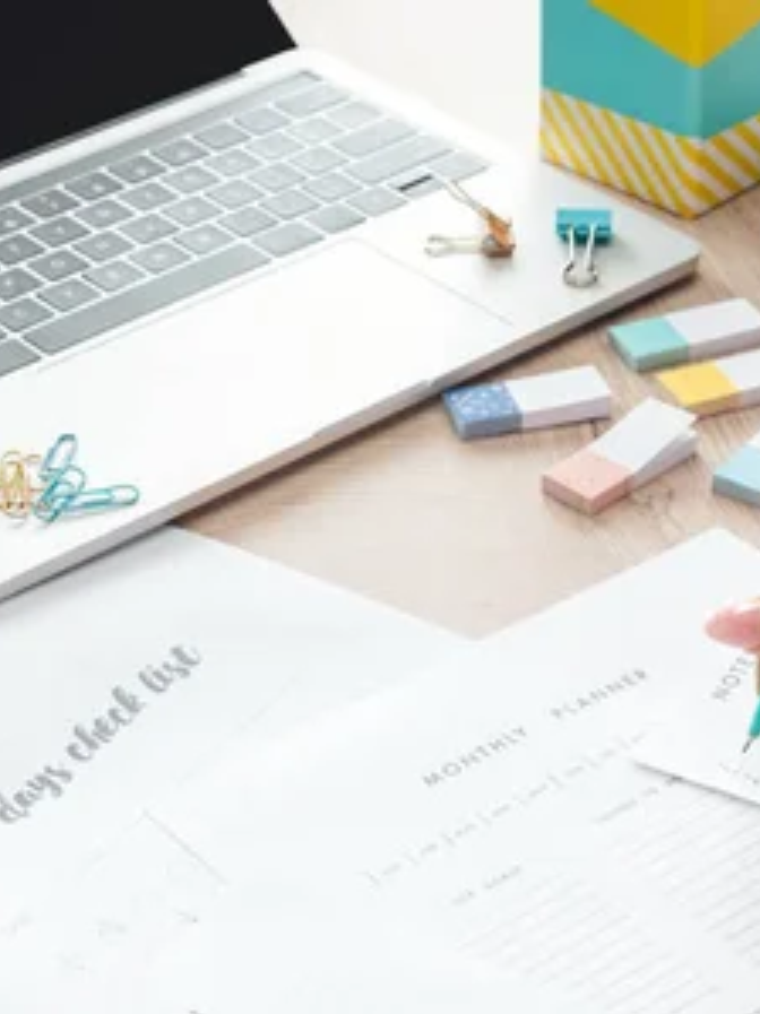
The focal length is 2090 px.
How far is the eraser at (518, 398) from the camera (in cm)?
99.2
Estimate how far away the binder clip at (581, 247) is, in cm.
109.9
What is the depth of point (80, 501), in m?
0.933
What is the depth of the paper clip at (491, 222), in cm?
109.4
